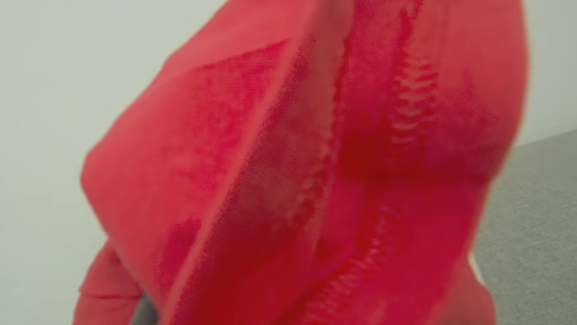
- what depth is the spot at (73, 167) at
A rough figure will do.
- The spot at (73, 167) sits about 0.52 m away.
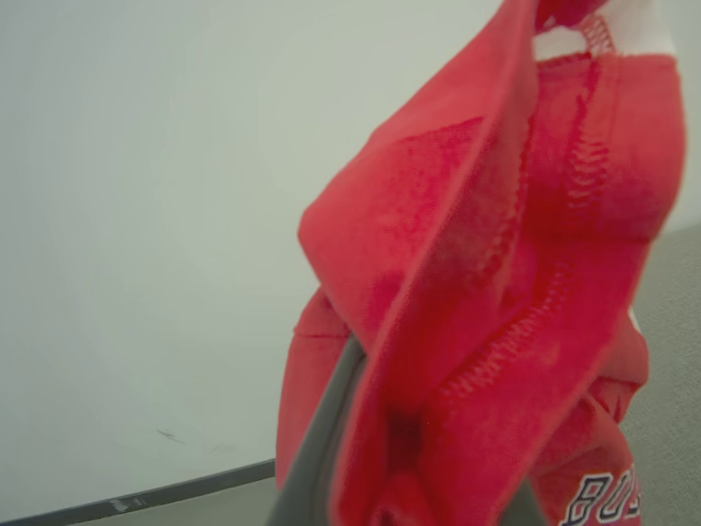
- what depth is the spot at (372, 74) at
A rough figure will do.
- The spot at (372, 74) sits about 0.42 m away.
